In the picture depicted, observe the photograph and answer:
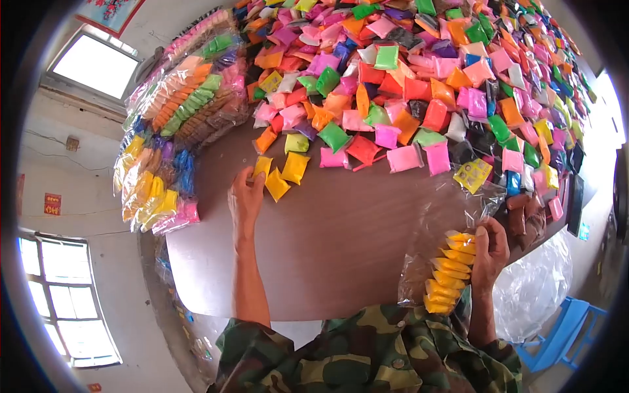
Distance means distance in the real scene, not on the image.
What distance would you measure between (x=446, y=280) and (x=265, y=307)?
0.348 meters

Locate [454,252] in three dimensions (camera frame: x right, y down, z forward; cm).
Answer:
(23.9, 10.9, 30.0)

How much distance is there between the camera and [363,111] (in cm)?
35.5

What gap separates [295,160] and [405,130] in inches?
9.50

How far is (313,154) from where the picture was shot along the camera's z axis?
0.439 m

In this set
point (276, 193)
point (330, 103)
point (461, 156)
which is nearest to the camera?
point (461, 156)

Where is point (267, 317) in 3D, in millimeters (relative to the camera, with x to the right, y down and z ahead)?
(-114, 250, 338)

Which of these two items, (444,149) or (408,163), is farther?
(408,163)

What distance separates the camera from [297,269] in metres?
0.443

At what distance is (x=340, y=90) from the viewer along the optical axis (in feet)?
1.273

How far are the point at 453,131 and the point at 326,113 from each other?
0.263m

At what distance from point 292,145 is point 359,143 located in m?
0.155

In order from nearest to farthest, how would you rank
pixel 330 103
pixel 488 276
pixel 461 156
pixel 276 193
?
pixel 488 276
pixel 461 156
pixel 330 103
pixel 276 193

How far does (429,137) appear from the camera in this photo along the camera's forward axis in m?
0.348

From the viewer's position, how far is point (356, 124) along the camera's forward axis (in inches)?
15.09

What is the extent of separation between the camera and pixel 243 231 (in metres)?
0.372

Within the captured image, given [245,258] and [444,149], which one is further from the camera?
[245,258]

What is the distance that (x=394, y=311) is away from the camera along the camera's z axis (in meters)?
0.310

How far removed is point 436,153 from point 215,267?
64.9 centimetres

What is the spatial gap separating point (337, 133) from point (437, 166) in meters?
0.208

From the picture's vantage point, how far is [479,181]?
30.3 centimetres

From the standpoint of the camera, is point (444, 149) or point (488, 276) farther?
point (444, 149)

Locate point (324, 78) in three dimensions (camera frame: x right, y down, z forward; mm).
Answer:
(0, -246, 379)
